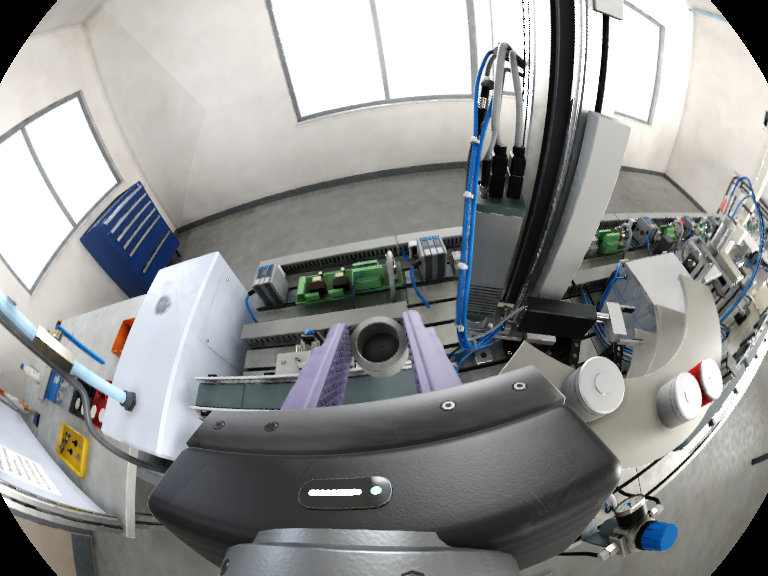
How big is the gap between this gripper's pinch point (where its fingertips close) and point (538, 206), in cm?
22.1

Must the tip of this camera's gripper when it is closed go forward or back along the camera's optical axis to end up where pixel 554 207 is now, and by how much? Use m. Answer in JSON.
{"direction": "forward", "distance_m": 0.030}

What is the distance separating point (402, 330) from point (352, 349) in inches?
1.46

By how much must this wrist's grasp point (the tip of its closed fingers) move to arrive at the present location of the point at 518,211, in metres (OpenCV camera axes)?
(0.130, -0.103, 0.033)

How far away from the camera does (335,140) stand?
2.165 meters

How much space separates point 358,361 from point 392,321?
0.037m

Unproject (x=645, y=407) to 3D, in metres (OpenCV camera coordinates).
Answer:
(0.205, 0.094, 0.116)

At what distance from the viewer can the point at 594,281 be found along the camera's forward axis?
1.453ft

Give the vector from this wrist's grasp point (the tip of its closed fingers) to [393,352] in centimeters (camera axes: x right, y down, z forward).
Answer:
(1.2, 1.6, 0.8)

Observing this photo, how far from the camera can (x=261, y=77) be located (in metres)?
1.572

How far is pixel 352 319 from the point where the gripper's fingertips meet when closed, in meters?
0.293

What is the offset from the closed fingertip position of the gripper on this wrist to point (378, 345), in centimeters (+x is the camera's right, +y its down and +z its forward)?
(0.1, 1.2, 1.3)

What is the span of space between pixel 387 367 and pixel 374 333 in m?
0.039

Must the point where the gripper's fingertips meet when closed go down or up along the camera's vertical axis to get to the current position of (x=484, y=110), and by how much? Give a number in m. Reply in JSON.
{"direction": "up", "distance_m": 0.192}

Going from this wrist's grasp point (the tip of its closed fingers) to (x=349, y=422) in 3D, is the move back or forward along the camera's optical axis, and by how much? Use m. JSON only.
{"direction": "back", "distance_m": 0.120}

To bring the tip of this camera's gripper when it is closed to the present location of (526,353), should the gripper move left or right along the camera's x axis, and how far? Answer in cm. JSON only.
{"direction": "right", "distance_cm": 11.0}

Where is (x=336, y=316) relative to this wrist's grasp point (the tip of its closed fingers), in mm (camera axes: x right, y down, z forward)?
(-83, 21, 296)

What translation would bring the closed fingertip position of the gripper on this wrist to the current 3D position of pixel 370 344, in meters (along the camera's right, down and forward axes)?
(-0.005, 0.011, 0.014)

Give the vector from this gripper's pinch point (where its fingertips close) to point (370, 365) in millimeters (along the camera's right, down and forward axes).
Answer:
(-4, 20, -14)

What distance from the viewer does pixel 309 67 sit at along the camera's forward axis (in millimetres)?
1639
